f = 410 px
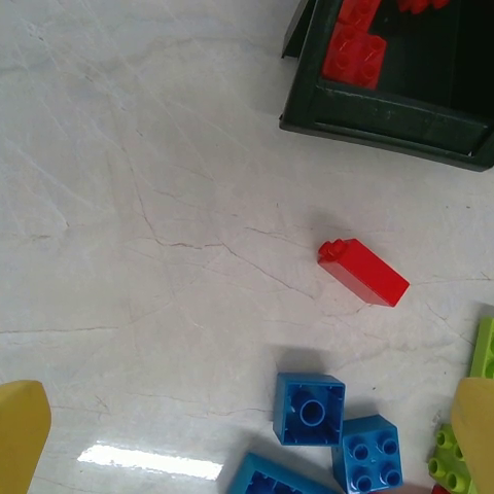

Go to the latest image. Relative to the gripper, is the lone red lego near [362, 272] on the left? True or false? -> false
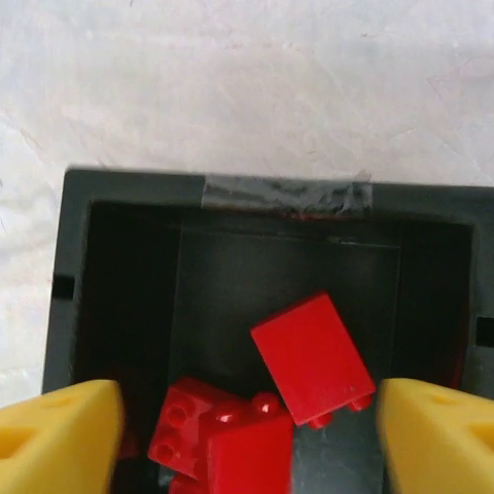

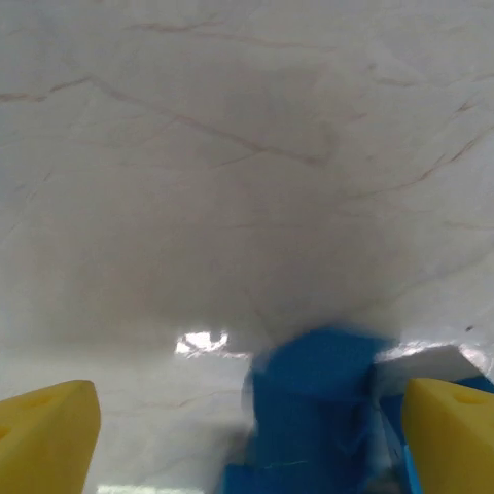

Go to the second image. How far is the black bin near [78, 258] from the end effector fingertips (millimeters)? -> 61 mm
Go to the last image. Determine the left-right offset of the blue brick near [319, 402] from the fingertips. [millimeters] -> 21 mm right
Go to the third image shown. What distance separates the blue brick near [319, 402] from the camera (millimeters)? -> 118 mm
